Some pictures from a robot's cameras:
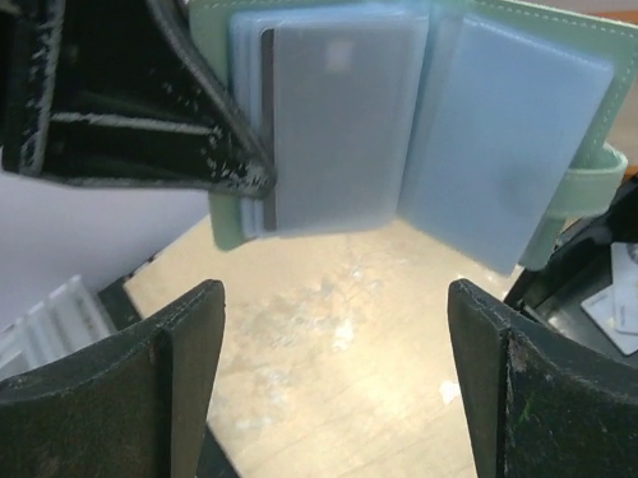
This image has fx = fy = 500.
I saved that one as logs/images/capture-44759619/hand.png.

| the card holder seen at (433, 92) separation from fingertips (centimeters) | 8.5 |
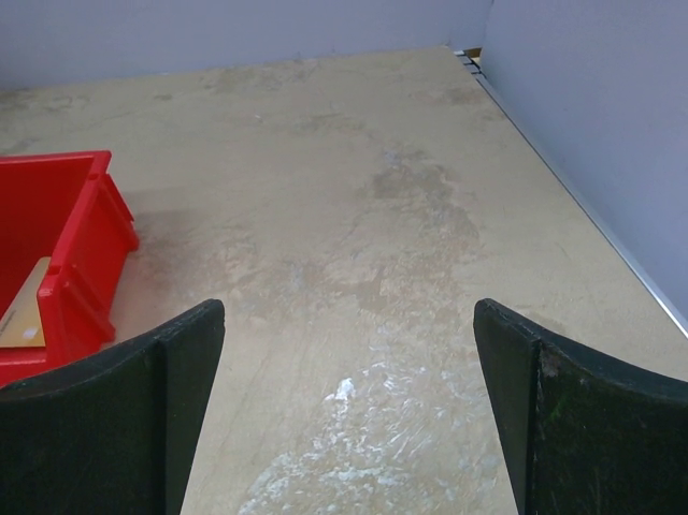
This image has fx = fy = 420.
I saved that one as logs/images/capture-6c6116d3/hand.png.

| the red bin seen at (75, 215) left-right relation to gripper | left |
